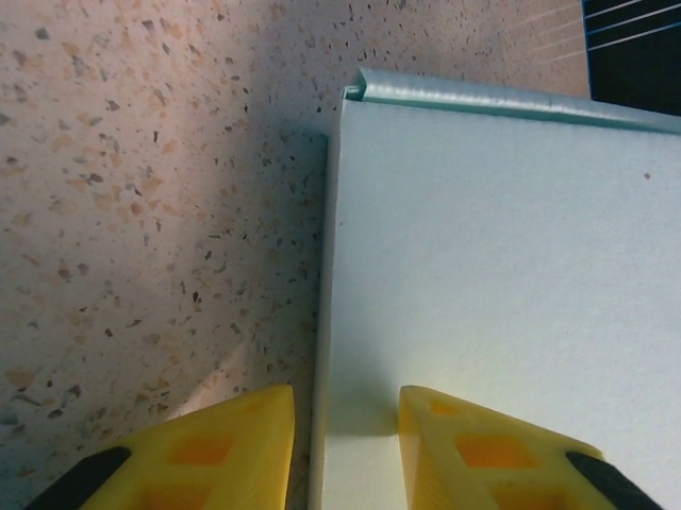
The depth of point (204, 395) is 10.1 centimeters.
The camera's distance to the paper box located at (500, 235) comes out to 10.8 centimeters.
In this image, the depth of point (577, 17) is roughly 42.2 centimeters.
Point (500, 390) has a depth from the camera of 10.5 centimeters.
The camera is separated from point (402, 217) by 10.2 centimeters.
